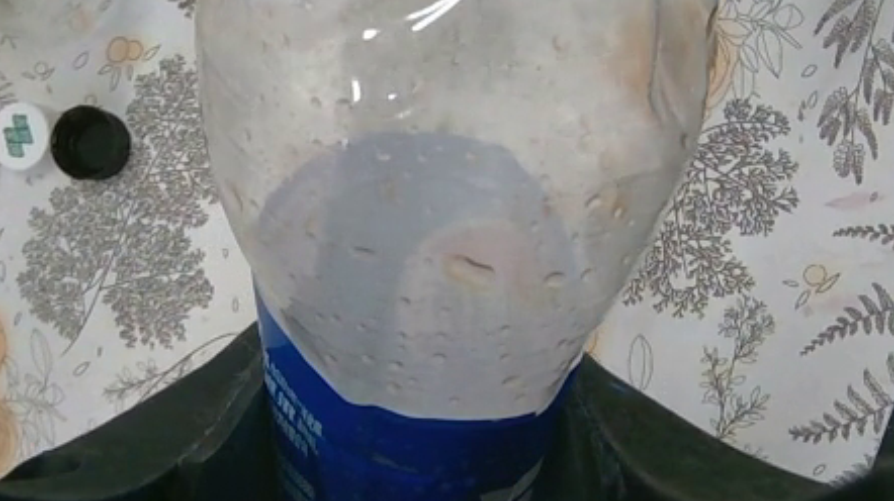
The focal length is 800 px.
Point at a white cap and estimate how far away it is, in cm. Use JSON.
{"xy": [19, 130], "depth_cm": 32.7}
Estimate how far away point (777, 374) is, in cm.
27.7
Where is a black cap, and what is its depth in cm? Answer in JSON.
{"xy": [92, 140], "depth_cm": 33.0}
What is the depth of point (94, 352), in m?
0.33
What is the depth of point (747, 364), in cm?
28.0
